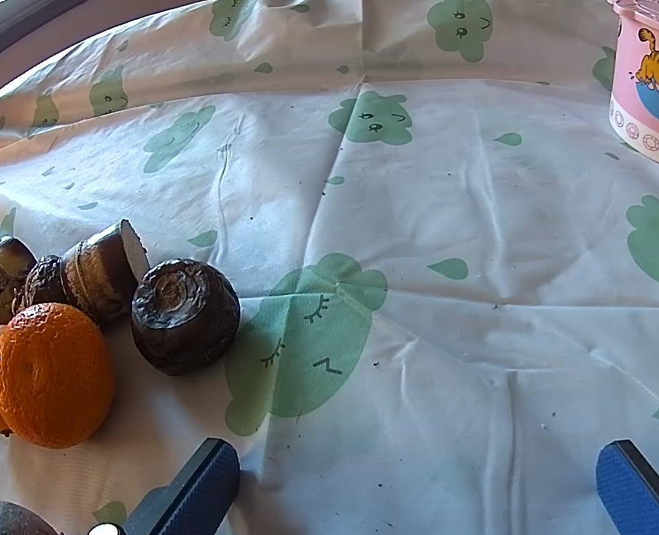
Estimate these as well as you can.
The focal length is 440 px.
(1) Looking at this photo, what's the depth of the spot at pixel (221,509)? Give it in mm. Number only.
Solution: 95
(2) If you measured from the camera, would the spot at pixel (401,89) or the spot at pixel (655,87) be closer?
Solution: spot at pixel (655,87)
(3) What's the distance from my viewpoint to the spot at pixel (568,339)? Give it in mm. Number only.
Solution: 120
